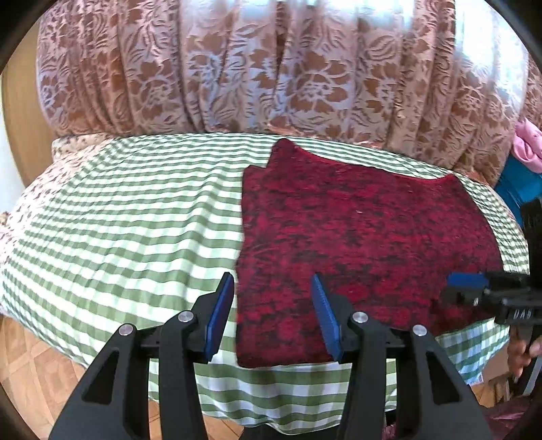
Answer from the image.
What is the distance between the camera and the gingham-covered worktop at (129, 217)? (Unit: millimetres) About 274 millimetres
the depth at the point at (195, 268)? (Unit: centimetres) About 20.9 centimetres
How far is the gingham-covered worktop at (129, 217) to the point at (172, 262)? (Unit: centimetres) About 14.3 centimetres
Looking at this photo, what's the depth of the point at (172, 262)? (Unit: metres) About 0.208 metres
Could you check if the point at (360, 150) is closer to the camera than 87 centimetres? Yes
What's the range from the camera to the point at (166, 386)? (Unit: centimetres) About 4.0 centimetres
